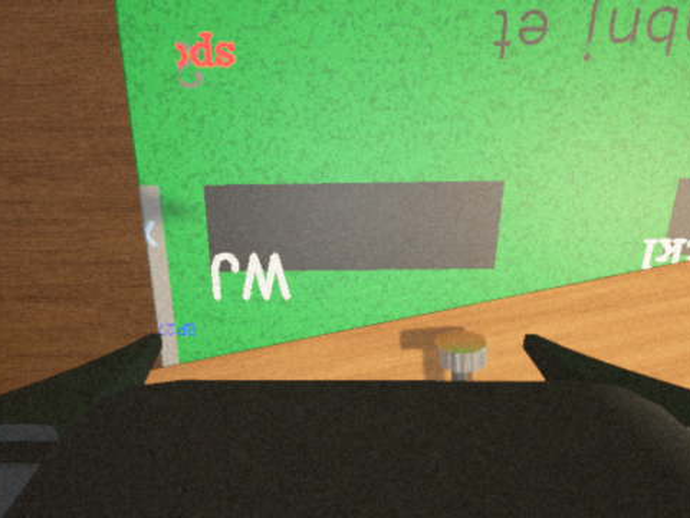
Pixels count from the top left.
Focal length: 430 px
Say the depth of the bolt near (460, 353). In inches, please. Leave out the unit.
9.5
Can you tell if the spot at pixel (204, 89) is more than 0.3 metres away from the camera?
no
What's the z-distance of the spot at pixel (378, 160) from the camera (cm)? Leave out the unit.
23.7
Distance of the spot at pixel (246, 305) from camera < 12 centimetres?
no
